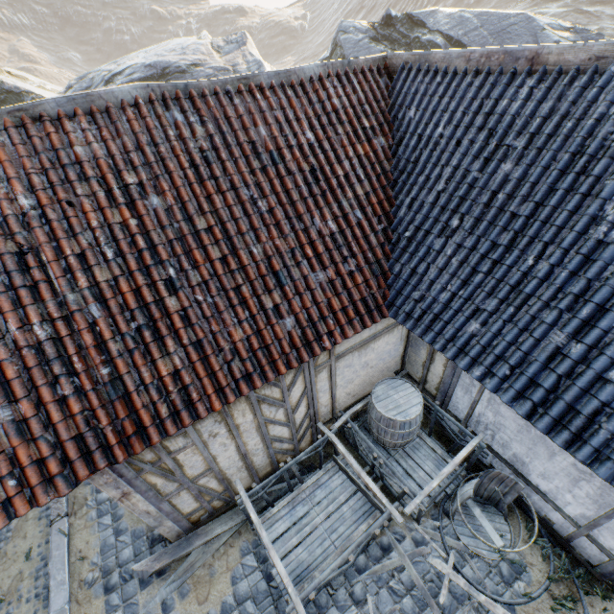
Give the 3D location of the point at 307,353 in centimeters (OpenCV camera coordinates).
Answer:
(1, 66, 434)

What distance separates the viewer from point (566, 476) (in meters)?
4.34

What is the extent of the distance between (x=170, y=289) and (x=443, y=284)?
369cm

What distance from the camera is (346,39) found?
18109mm

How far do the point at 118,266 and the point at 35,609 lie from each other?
5645mm

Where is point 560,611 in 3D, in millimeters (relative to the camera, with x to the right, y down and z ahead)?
(3568, 4283, 4316)

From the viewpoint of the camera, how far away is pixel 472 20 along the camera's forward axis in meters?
16.2

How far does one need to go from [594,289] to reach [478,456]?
3.50 meters

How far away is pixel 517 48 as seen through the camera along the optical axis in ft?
13.4

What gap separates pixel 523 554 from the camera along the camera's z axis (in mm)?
4816

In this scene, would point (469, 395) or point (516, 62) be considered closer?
point (516, 62)

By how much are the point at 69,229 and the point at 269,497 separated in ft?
17.3

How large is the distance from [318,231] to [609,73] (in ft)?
12.3

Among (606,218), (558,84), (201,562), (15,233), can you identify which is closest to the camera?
(606,218)

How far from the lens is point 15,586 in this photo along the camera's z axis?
5008mm

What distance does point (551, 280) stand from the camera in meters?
3.52

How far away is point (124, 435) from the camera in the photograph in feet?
11.4

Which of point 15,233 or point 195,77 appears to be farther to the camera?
point 195,77

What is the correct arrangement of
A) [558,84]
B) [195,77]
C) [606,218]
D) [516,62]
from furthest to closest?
[195,77] > [516,62] > [558,84] > [606,218]

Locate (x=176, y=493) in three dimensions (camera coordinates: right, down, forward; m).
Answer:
(-1.93, 2.75, 4.53)

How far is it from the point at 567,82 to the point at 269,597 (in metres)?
8.10

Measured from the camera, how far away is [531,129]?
12.7 feet

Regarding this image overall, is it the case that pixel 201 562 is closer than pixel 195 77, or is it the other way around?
pixel 201 562
